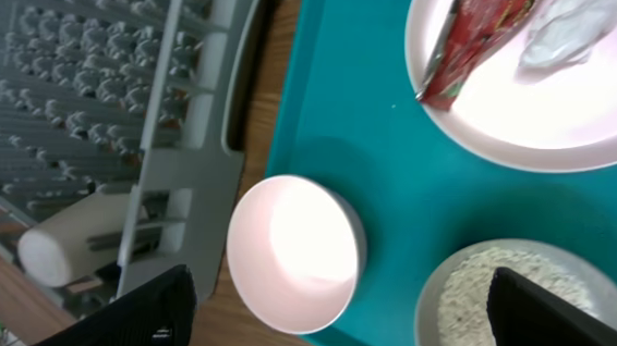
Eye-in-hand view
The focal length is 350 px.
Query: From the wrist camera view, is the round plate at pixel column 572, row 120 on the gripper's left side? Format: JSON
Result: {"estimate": false}
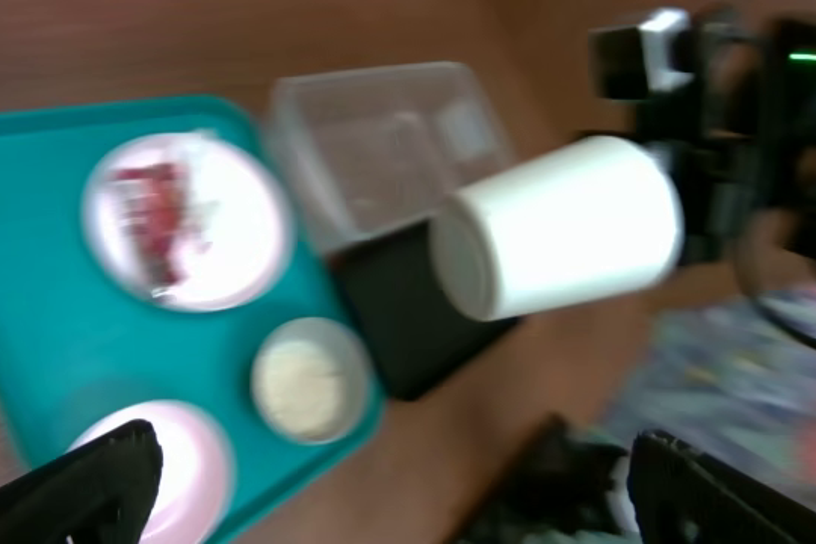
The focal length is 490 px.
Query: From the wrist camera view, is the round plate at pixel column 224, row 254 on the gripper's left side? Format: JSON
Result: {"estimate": true}
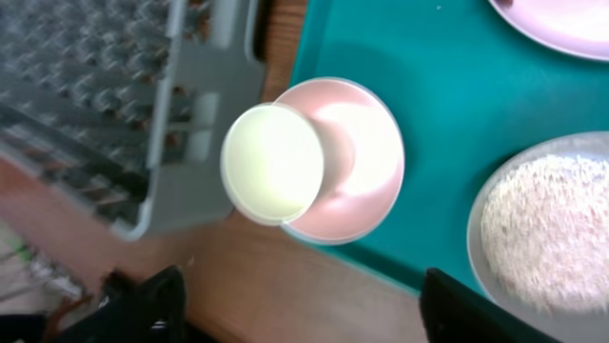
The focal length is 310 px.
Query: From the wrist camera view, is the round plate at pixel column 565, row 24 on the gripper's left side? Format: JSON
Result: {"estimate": false}
